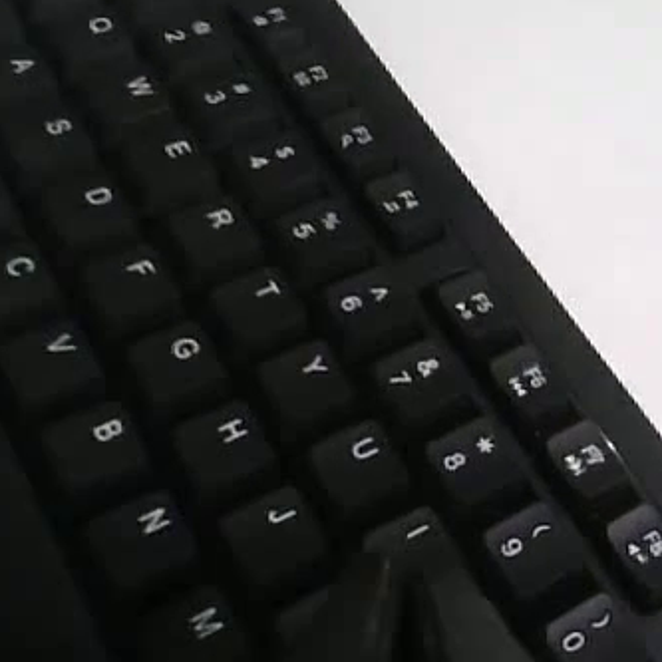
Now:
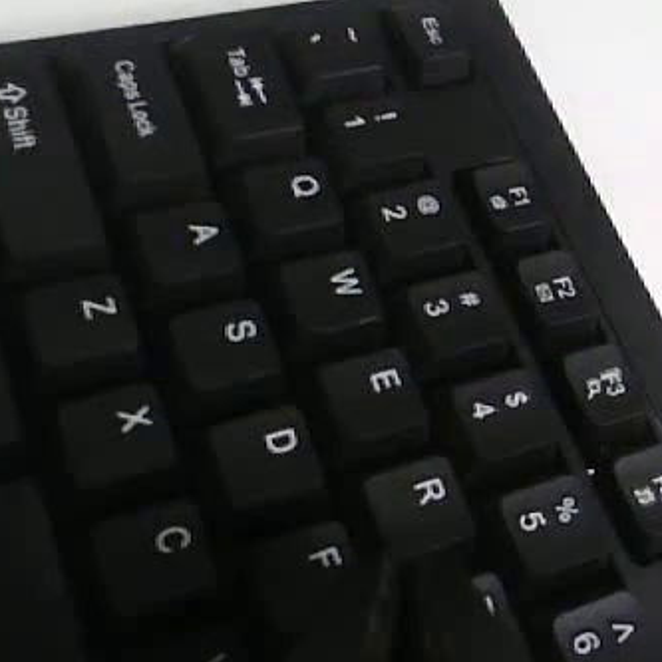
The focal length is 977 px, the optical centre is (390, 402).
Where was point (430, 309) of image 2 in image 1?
[211, 101]
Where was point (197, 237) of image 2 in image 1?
[19, 70]
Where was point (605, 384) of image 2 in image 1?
[356, 140]
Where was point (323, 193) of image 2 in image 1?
[117, 31]
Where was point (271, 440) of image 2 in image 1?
[91, 199]
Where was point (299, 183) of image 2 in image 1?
[97, 26]
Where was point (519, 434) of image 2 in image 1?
[290, 179]
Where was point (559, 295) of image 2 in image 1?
[315, 83]
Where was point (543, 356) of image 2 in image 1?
[307, 128]
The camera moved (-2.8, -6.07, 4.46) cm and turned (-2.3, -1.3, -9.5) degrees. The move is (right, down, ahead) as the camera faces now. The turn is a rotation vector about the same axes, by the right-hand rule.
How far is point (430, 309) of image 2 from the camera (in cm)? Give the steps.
Match in image 1: (211, 101)
Lens distortion: small
With the camera's turn undone = (211, 101) rotated by (2.3, 1.3, 9.5) degrees = (287, 35)
Parallax in y = 35 − 309 = -274 px
Pixels from centre = 35 − 402 = -367 px
Depth = (focal length × move down − pixels from centre × move ahead) ÷ parallax = (977 × (-6.07) − (-367) × 4.46) ÷ (-274) = (-5930.39 − (-1636.82)) ÷ (-274) = -4293.57 ÷ (-274) = 15.7 cm
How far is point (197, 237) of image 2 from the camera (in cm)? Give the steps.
Match in image 1: (19, 70)
Lens distortion: small
With the camera's turn undone = (19, 70) rotated by (2.3, 1.3, 9.5) degrees = (102, -27)
Parallax in y = -27 − 237 = -264 px
Pixels from centre = -27 − 402 = -429 px
Depth = (focal length × move down − pixels from centre × move ahead) ÷ parallax = (977 × (-6.07) − (-429) × 4.46) ÷ (-264) = (-5930.39 − (-1913.34)) ÷ (-264) = -4017.05 ÷ (-264) = 15.2 cm
